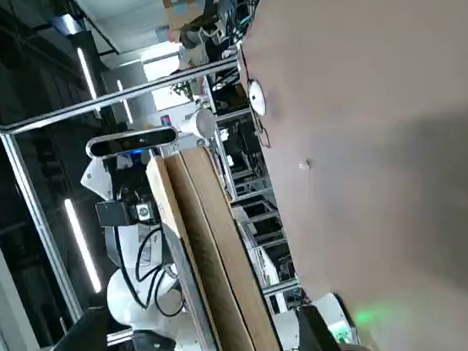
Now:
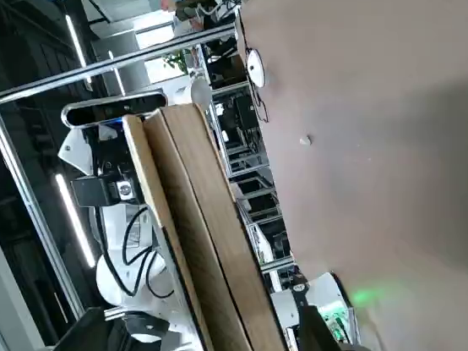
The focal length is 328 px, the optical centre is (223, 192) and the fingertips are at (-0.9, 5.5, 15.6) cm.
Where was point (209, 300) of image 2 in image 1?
[217, 300]
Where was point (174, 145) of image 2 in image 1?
[189, 177]
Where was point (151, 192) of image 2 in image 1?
[172, 211]
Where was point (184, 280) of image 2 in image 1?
[197, 280]
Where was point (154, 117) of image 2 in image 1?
[173, 156]
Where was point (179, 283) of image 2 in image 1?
[192, 285]
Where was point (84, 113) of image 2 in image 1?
[105, 146]
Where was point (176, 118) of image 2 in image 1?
[192, 158]
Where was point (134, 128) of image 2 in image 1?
[160, 166]
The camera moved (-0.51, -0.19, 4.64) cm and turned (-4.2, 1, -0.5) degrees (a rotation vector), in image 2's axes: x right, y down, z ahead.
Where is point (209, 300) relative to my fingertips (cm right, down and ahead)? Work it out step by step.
Same point in image 1: (217, 300)
Lens distortion: small
With the camera's turn undone = (217, 300) rotated by (4.2, -1, 0.5) degrees = (211, 274)
Parallax in y = 274 - 300 = -26 px
Pixels from centre = 274 - 192 = 82 px
Depth = (focal length · move down - pixels from centre · move ahead) / parallax = (328 · (-0.19) - 82 · 4.64) / (-26) = (-62.32 - 380.48) / (-26) = -442.8 / (-26) = 17.0 cm
Right of the camera = (x - centre x) · depth / focal length = (209 - 223) · 17.0 / 328 = -0.7 cm
Down from the camera = (y - centre y) · depth / focal length = (300 - 192) · 17.0 / 328 = 5.6 cm
From the fingertips = (right, down, depth) - fingertips = (-0.7, 5.6, 17.0) - (-0.9, 5.5, 15.6) = (0.2, 0.1, 1.4) cm
If I closed now, would that point be between the fingertips? maybe
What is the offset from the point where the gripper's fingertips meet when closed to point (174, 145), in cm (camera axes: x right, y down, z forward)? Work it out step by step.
Same point in image 1: (189, 177)
Lens distortion: small
With the camera's turn undone = (189, 177) rotated by (4.2, -1, 0.5) degrees = (183, 152)
Parallax in x = 183 - 174 = 9 px, too small to triangulate
Depth ≈ 16.1 cm
Right of the camera = (x - centre x) · depth / focal length = (174 - 223) · 16.1 / 328 = -2.4 cm
Down from the camera = (y - centre y) · depth / focal length = (145 - 192) · 16.1 / 328 = -2.3 cm
From the fingertips = (right, down, depth) - fingertips = (-2.4, -2.3, 16.1) - (-0.9, 5.5, 15.6) = (-1.5, -7.8, 0.5) cm
If I closed now, would that point be between the fingertips? no
